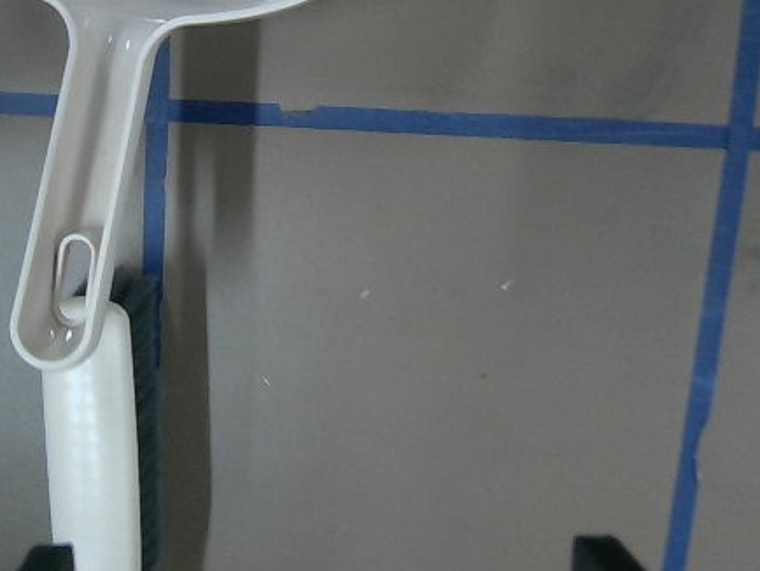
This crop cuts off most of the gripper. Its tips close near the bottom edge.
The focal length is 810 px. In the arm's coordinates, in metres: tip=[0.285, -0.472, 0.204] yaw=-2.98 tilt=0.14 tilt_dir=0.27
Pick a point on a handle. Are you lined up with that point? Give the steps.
Handle: at (104, 93)
Spot straight below the gripper: (352, 344)
Error right in the picture ≈ -0.086 m
Error up in the picture ≈ 0.106 m
Picture right, in the arm's axes = (cos(yaw), sin(yaw)) = (cos(-2.98), sin(-2.98)) = (-0.987, -0.161)
Picture up, in the arm's axes = (-sin(yaw), cos(yaw)) = (0.161, -0.987)
Move = error right · picture right + error up · picture up = -0.086 · (-0.987, -0.161) + 0.106 · (0.161, -0.987) = (0.102, -0.091) m
Goal = tip + move = (0.285, -0.472) + (0.102, -0.091) = (0.387, -0.563) m
Distance to move = √(0.102² + (-0.091)²) = 0.137 m
Lined up (within 0.02 m)? 0.137 ≥ 0.02, so no
